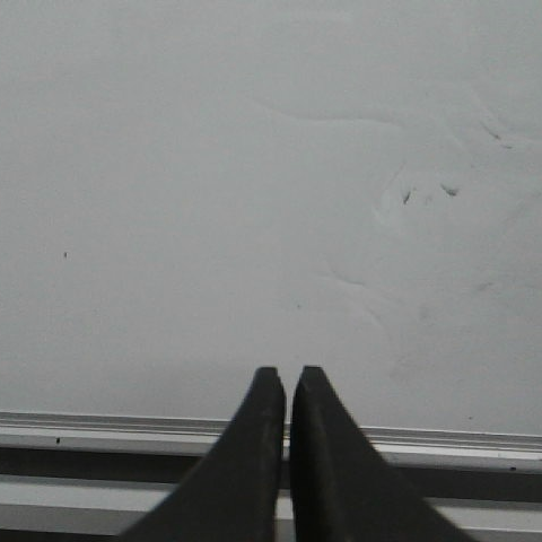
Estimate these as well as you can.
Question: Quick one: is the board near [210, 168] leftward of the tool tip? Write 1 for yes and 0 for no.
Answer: 1

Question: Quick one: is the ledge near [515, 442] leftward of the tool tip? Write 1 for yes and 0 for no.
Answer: 0

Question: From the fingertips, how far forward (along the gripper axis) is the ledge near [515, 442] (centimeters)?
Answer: Approximately 11.2 centimeters.

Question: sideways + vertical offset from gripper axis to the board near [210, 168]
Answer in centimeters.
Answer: Left by 3.1 centimeters; up by 2.2 centimeters.

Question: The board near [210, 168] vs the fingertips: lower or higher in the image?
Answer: Higher.

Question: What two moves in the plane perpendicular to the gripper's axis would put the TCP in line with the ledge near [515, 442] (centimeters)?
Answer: Right by 10.5 centimeters; down by 10.2 centimeters.

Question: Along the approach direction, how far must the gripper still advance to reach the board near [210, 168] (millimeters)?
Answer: Approximately 130 millimeters.

